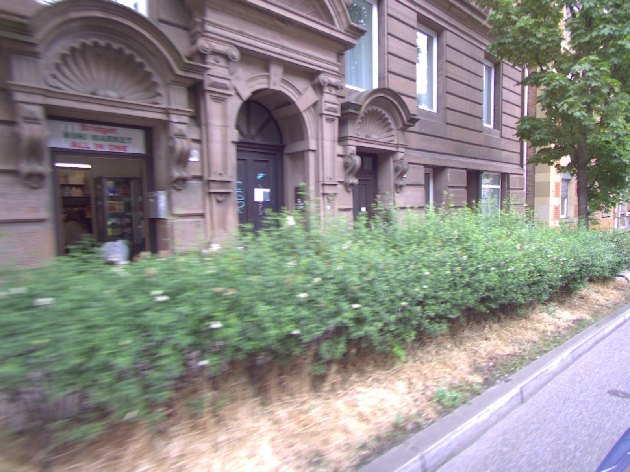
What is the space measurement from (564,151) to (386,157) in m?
3.95

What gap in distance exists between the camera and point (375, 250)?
3.35m

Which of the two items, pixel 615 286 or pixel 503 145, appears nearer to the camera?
pixel 615 286

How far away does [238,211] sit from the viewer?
18.9 ft

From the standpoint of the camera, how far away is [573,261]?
18.2 ft

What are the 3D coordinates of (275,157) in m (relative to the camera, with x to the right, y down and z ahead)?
(-0.70, -1.36, 7.02)

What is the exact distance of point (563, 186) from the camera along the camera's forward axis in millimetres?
15883

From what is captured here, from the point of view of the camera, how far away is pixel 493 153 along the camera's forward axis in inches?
449

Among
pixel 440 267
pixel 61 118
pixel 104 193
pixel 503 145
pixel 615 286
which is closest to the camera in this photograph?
pixel 440 267

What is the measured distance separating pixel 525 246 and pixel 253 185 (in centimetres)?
429

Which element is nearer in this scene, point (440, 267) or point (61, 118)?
point (440, 267)

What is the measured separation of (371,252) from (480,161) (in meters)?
8.56

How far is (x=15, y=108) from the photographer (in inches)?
156

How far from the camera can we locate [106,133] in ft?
16.2

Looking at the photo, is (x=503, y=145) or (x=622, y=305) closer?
(x=622, y=305)

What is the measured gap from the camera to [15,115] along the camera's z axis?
3.97 m

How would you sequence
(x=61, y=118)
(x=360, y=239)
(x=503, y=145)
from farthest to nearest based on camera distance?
1. (x=503, y=145)
2. (x=61, y=118)
3. (x=360, y=239)

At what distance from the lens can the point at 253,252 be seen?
2.52 meters

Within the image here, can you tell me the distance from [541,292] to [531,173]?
12193mm

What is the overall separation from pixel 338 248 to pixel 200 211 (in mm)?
2968

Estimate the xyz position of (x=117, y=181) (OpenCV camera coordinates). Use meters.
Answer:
(-3.28, -0.88, 6.64)

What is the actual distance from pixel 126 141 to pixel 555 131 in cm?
727

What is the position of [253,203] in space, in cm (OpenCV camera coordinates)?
(-104, -53, 674)
